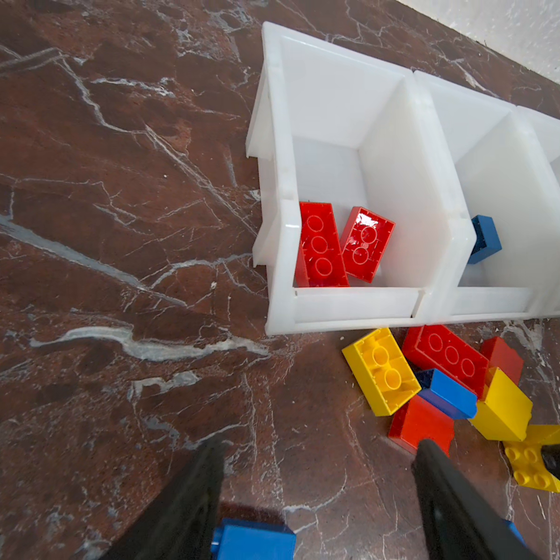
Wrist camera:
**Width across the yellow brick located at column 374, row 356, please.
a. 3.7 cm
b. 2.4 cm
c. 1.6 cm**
a.

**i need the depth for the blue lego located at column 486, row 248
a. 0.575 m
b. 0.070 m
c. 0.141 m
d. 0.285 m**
d.

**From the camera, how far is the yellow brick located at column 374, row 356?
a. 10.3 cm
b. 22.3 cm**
b.

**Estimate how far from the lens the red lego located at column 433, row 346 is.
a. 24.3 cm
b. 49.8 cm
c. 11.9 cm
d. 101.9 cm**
a.

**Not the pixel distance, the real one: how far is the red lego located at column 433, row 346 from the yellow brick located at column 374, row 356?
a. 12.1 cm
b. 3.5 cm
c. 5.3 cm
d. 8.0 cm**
c.

